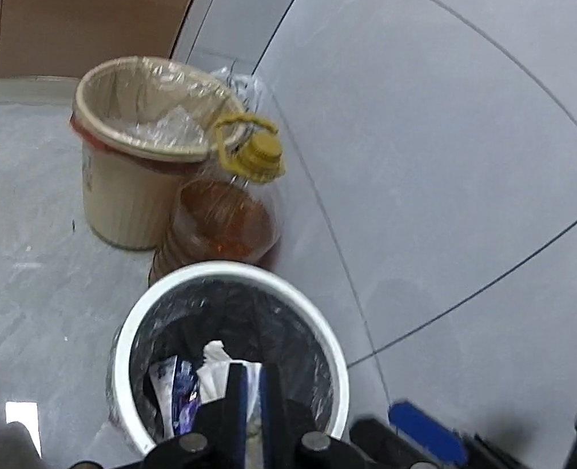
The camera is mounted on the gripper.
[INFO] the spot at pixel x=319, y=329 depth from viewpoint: 15.4 inches
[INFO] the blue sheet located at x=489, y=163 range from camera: Can't see any blue sheet
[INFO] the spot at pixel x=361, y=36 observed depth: 16.2 inches
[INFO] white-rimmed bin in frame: Yes
